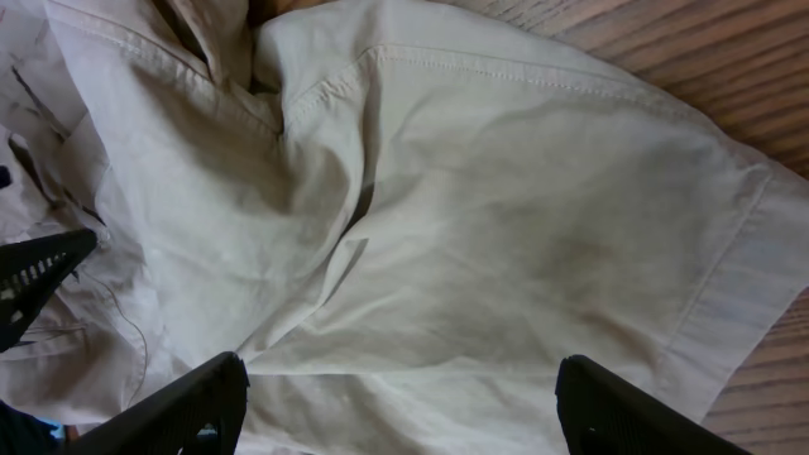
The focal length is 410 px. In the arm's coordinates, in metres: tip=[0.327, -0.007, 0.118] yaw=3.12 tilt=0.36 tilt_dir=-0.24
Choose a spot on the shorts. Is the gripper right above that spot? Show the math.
Shorts: pixel (507, 253)
Where the gripper would land: (474, 239)
Gap right in the image ~ 0.014 m
Gap up in the image ~ -0.005 m
Image right, in the arm's axes = (cos(yaw), sin(yaw)) = (cos(3.12), sin(3.12)) = (-1.000, 0.022)
Image up, in the arm's axes = (-sin(yaw), cos(yaw)) = (-0.022, -1.000)
Move = gap right * image right + gap up * image up = 0.014 * (-1.000, 0.022) + (-0.005) * (-0.022, -1.000) = (-0.014, 0.005) m
New position = tip + move = (0.327, -0.007) + (-0.014, 0.005) = (0.313, -0.002) m
Distance to move = sqrt((-0.014)**2 + 0.005**2) = 0.015 m
Lined up (within 0.02 m)? 0.015 < 0.02, so yes
